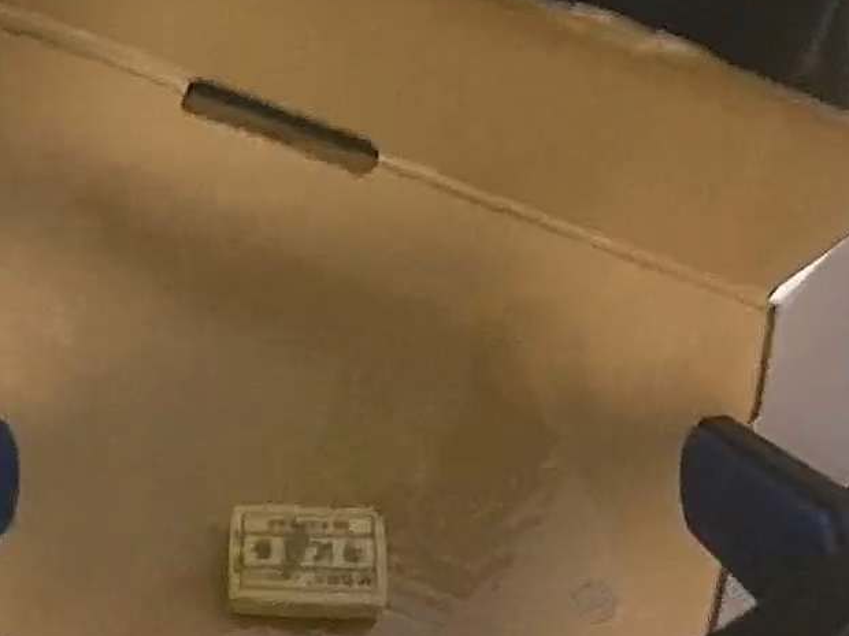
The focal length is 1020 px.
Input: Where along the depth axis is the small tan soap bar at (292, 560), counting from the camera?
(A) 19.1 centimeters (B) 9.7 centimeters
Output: A
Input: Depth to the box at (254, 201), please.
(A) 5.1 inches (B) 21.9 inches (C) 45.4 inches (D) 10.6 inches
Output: D
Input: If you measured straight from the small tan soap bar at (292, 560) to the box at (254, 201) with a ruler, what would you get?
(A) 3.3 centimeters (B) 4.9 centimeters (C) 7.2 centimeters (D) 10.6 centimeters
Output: D
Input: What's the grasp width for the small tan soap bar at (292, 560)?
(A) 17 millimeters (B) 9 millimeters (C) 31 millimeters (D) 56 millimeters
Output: C
